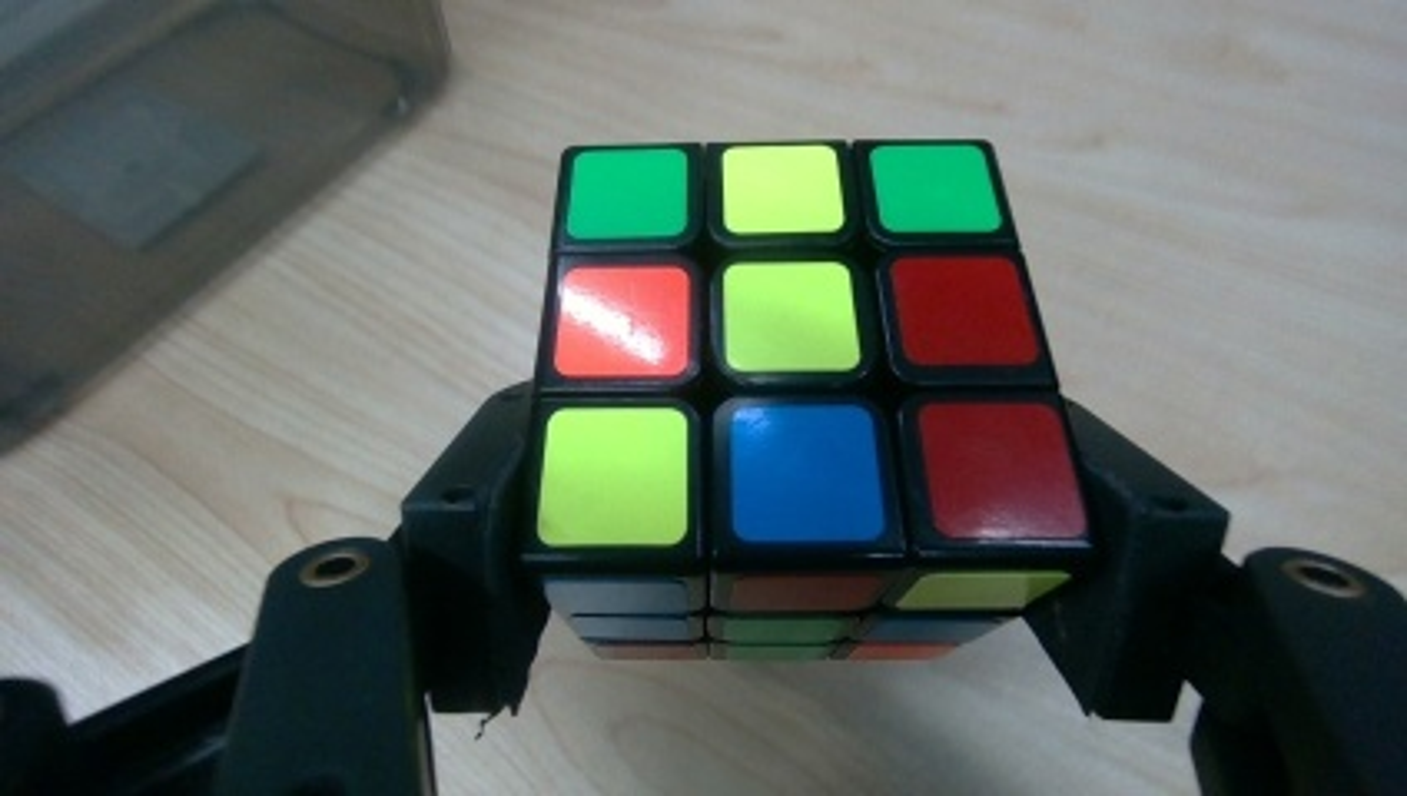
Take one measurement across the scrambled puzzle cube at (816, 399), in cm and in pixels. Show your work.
True size ≈ 5.6 cm
Edges: (535, 399), (1060, 399)
Size in pixels = 1060 - 535 = 525 px
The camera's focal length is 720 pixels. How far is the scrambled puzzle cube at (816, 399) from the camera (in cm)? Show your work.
Depth = focal length · true size / size in pixels = 720 · 5.6 / 525 = 7.7 cm
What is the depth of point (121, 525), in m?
0.174
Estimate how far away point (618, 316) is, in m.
0.082
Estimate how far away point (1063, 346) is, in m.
0.194
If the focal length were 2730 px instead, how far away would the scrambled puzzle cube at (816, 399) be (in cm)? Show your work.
Depth = focal length · true size / size in pixels = 2730 · 5.6 / 525 = 29.1 cm
